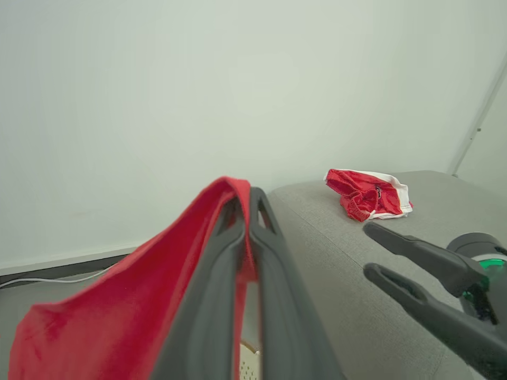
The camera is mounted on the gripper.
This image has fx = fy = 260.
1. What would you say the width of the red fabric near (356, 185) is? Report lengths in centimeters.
15.5
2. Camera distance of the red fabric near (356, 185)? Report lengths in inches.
24.7
